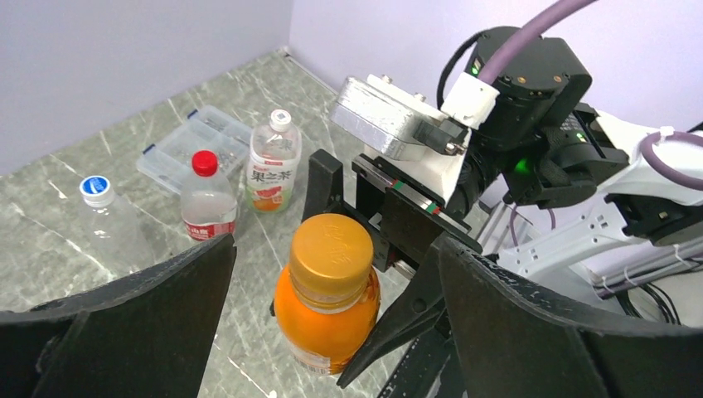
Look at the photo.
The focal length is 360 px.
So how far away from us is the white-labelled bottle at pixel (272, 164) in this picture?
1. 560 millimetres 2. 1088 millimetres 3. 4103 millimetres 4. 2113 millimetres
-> 1
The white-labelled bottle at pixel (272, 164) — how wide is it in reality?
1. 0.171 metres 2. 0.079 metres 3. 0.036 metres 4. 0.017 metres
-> 2
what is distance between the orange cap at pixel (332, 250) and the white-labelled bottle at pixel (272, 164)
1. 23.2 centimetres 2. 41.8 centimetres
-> 2
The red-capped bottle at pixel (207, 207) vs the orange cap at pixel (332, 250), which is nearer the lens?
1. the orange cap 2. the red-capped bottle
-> 1
